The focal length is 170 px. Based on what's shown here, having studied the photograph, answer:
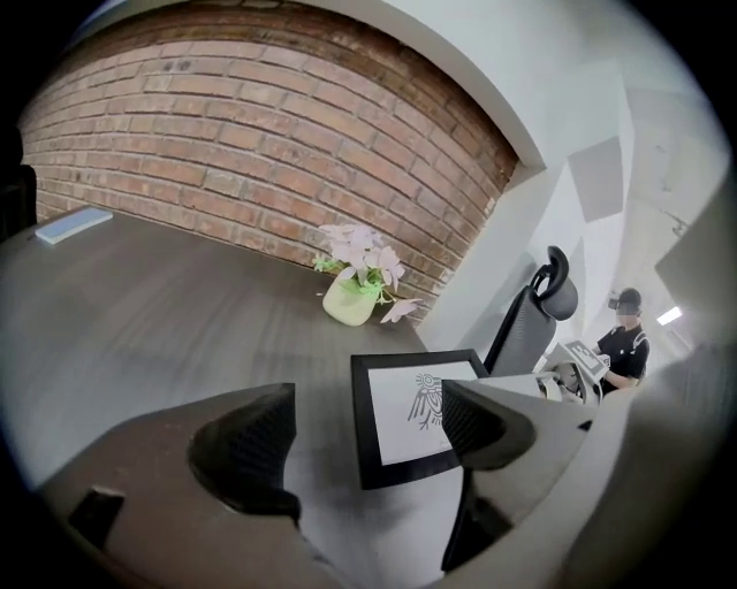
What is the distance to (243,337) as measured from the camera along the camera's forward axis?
207 millimetres

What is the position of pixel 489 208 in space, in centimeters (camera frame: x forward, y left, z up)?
(52.6, -44.4, 32.2)

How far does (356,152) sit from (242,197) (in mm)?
307

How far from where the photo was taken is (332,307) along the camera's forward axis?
338mm

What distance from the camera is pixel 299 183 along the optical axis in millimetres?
369

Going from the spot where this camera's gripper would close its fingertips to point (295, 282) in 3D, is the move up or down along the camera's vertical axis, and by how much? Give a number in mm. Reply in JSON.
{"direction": "up", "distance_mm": 85}

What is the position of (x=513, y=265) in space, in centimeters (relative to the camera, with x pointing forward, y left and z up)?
(43.8, -43.8, 9.4)

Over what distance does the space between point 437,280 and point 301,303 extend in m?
0.499

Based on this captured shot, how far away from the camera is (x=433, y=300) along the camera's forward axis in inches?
26.96

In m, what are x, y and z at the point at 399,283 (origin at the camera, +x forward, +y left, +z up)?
(0.599, -0.103, 0.043)

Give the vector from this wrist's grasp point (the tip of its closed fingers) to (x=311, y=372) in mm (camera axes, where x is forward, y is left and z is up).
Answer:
(108, 86, -51)

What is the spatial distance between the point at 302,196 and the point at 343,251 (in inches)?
9.94

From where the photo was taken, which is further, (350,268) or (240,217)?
(240,217)

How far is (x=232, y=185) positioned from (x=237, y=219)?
0.087m

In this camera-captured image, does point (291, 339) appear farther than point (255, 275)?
No

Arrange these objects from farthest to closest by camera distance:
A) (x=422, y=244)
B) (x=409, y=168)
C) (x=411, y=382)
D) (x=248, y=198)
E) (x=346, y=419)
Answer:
(x=422, y=244) > (x=409, y=168) > (x=248, y=198) > (x=346, y=419) > (x=411, y=382)

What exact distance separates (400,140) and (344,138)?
145mm

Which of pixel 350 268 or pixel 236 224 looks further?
pixel 236 224

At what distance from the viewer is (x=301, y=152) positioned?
1.084ft

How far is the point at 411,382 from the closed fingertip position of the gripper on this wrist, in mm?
59

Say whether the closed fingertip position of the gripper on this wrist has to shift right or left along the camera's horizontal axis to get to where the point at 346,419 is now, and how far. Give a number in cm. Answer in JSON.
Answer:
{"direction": "left", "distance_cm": 3.6}

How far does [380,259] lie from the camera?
29.7 cm

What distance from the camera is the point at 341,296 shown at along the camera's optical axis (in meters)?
0.326

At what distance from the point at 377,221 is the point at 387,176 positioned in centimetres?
12.6

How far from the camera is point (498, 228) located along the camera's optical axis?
1.655 feet

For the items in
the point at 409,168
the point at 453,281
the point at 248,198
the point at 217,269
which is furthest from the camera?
the point at 453,281

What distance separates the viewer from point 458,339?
0.547 m
